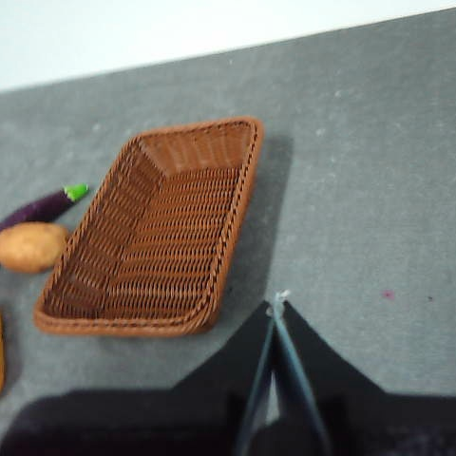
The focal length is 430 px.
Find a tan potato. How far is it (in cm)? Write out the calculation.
Pixel: (30, 246)
Opposite edges: (31, 222), (31, 272)
Size in the image = 272 - 222 = 50 px
True size ≈ 6.0 cm
Distance from the camera = focal length * true size / size in the image = 430 * 6.0 / 50 = 51.6 cm
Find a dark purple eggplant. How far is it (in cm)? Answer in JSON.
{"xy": [46, 209], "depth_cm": 58.5}
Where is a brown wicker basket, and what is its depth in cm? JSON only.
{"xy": [142, 266], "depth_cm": 48.7}
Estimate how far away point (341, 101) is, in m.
0.60
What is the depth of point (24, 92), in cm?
91.7
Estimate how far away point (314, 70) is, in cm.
66.6
